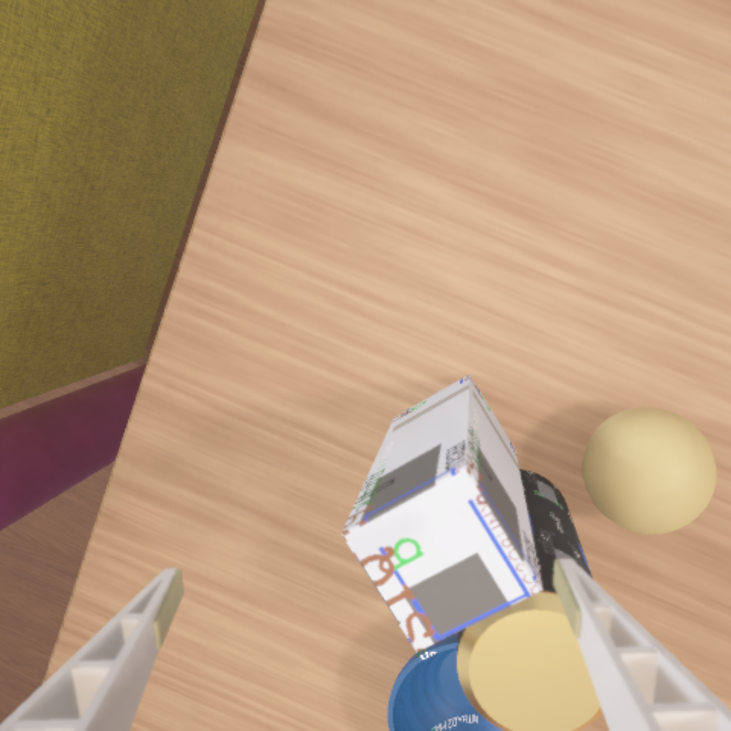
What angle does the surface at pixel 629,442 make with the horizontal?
Approximately 51 deg.
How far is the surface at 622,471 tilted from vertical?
Approximately 53 deg.
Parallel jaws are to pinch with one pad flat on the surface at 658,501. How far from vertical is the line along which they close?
Approximately 10 deg.
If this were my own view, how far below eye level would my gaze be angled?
Approximately 77 deg.
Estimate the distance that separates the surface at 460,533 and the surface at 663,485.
Approximately 12.2 cm.
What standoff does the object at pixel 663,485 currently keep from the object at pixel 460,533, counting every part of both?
Approximately 2.9 cm.
